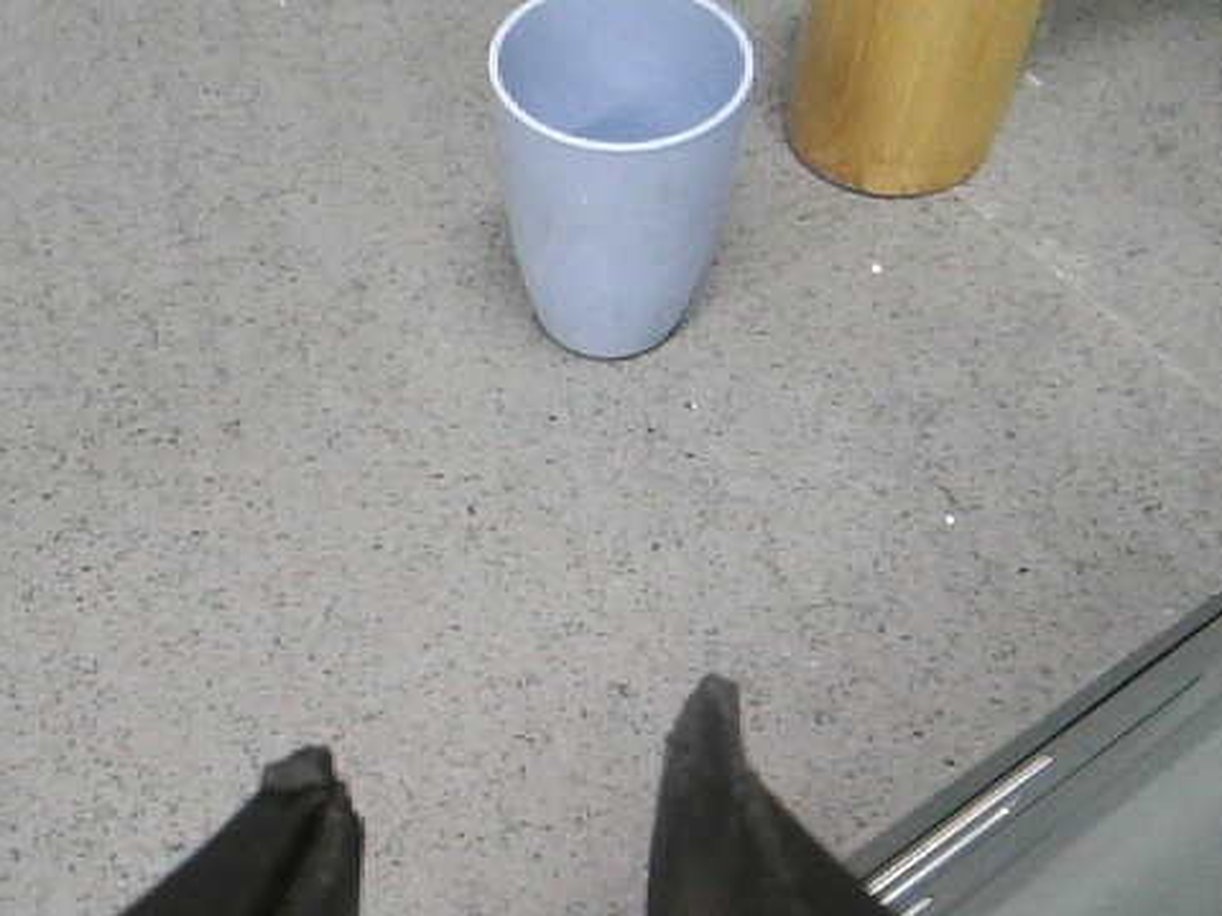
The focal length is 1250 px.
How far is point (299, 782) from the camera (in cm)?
10.8
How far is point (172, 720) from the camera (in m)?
0.38
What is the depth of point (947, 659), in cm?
38.1
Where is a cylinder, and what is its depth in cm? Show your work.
Position in the image: (901, 82)
Edges: (789, 98), (1008, 98)
Apparent span = 1008 - 789 = 219 px
Physical span ≈ 7.9 cm
Depth = focal length · physical span / apparent span = 1250 · 7.9 / 219 = 45.1 cm
